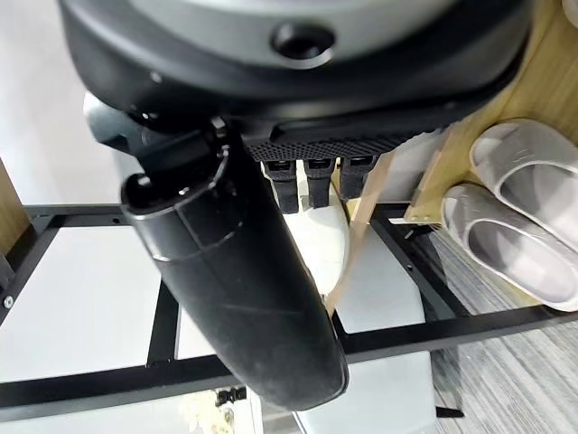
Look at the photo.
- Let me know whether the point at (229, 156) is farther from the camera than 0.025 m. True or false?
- true
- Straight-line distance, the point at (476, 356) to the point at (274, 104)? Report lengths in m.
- ~1.021 m
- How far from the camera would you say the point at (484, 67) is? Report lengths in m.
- ~0.048 m
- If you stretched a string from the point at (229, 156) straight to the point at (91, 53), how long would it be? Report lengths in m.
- ~0.026 m
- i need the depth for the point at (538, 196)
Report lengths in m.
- ~0.366 m
